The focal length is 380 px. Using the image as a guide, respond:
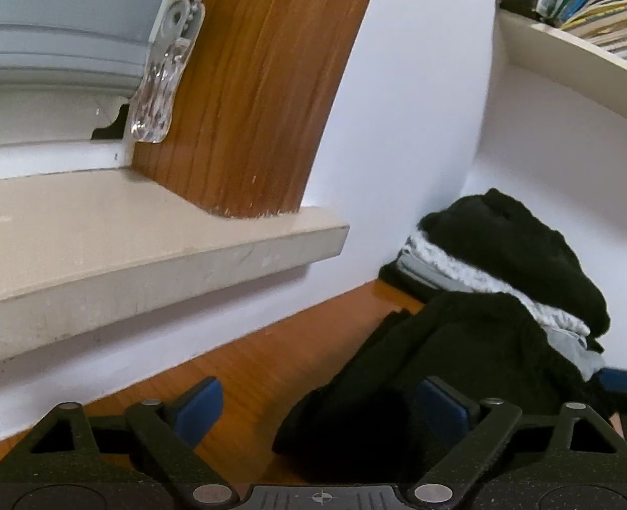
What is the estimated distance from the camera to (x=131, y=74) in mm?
192

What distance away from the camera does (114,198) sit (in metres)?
0.200

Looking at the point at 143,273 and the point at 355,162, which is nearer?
the point at 143,273

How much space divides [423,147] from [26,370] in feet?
1.516

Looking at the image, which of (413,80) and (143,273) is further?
(413,80)

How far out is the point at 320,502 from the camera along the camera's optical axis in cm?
5.4

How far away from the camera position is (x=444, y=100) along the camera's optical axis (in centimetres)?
44.3

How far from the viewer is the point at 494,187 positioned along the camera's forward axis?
72.7 centimetres

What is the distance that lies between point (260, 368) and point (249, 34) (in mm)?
233

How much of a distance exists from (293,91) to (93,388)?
8.47 inches

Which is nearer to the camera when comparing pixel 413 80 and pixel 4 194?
pixel 4 194

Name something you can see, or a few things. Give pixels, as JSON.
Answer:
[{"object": "black garment", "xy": [465, 350]}]

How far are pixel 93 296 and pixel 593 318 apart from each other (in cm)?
58.4

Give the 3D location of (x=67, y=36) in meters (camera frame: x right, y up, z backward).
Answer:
(-0.134, 0.123, -0.148)

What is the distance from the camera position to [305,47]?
0.197 m

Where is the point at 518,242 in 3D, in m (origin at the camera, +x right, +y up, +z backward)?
(0.316, 0.025, -0.524)

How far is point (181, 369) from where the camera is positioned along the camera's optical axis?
9.89 inches

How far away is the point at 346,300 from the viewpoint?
0.433 metres
